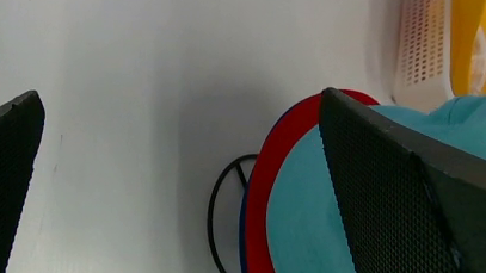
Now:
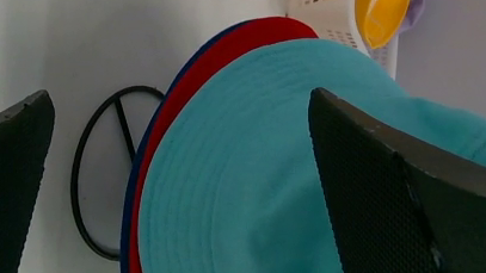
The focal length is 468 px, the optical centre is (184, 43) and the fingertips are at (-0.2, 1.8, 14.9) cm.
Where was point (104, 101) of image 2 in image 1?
[227, 166]
